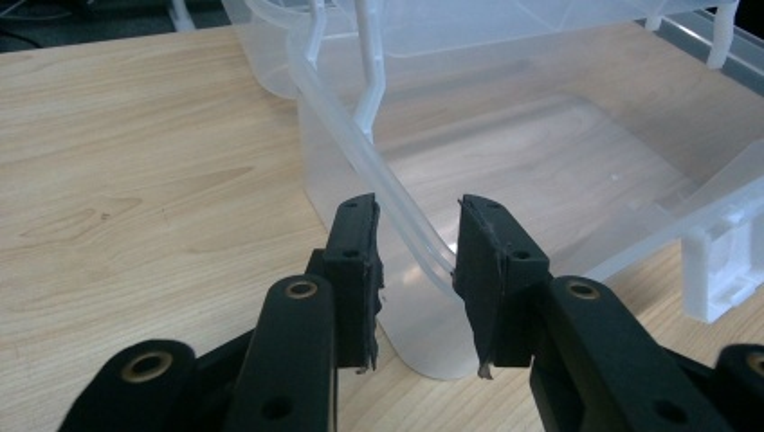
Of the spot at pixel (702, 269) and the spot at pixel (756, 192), the spot at pixel (756, 192) is higher.
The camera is 20 centimetres above the tabletop.
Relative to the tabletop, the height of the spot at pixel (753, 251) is 6 centimetres.
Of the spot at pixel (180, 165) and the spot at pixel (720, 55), the spot at pixel (180, 165) is lower.
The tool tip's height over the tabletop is 11 centimetres.
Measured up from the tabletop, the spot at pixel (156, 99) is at 0 centimetres.
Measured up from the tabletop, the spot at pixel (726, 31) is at 10 centimetres.
